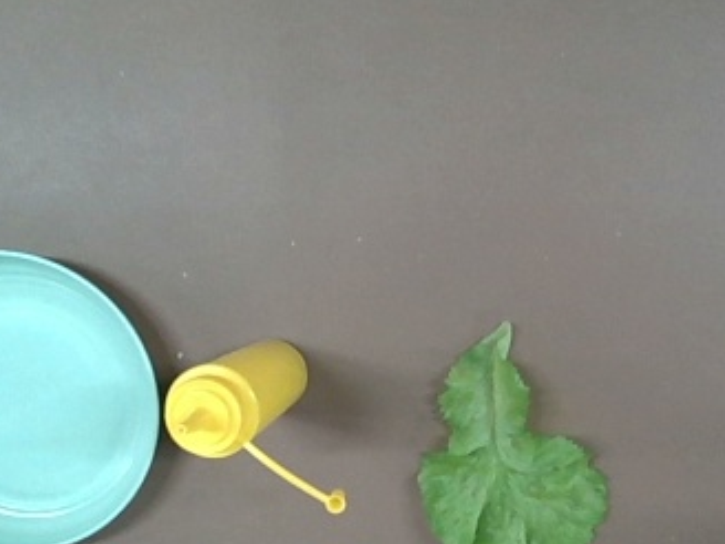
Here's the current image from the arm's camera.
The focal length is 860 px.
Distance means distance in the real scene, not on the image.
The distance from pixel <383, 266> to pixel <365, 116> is 9 cm.
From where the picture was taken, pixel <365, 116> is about 55 cm away.
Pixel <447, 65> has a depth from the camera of 55 cm.
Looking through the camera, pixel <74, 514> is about 57 cm away.
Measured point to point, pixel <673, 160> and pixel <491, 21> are 14 cm apart.
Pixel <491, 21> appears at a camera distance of 54 cm.
